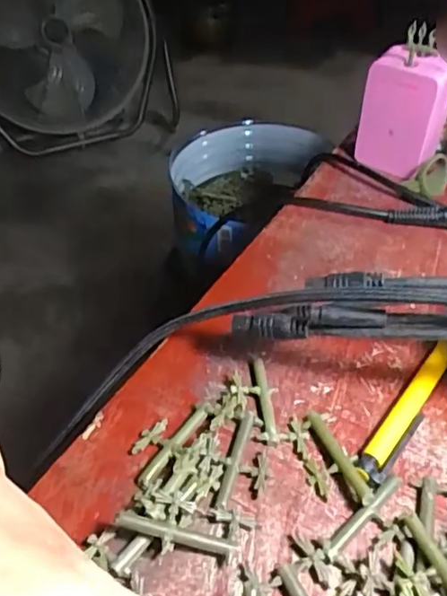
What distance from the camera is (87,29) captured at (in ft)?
5.146

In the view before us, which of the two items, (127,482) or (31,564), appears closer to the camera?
(31,564)

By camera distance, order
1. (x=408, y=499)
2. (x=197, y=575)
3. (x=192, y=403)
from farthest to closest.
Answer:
1. (x=192, y=403)
2. (x=408, y=499)
3. (x=197, y=575)

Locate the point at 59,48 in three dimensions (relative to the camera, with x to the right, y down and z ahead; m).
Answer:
(-0.442, -0.673, 1.525)

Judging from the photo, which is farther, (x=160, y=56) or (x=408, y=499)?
(x=160, y=56)

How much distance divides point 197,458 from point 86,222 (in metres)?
1.693

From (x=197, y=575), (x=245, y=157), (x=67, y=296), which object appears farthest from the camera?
(x=67, y=296)

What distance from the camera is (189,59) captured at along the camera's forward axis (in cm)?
234.9

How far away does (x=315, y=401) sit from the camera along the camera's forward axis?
10.23 inches

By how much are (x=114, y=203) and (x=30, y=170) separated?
27.7cm

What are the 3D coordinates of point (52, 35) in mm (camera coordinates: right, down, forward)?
(-457, -702, 1508)

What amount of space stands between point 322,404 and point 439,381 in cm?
5.4

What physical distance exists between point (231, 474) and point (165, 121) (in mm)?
2004

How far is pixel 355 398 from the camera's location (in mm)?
263

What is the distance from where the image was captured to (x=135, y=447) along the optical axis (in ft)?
0.781

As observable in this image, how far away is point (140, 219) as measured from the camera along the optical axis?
182.6 cm

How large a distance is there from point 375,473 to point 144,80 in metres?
1.812

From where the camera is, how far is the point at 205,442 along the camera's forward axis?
0.769 ft

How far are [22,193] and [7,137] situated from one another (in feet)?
0.681

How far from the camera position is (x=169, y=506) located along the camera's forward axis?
0.697 feet

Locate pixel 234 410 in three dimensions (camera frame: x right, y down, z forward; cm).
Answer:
(0.5, 4.8, 25.0)

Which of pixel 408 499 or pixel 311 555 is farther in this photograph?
pixel 408 499

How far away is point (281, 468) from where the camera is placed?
0.236 metres
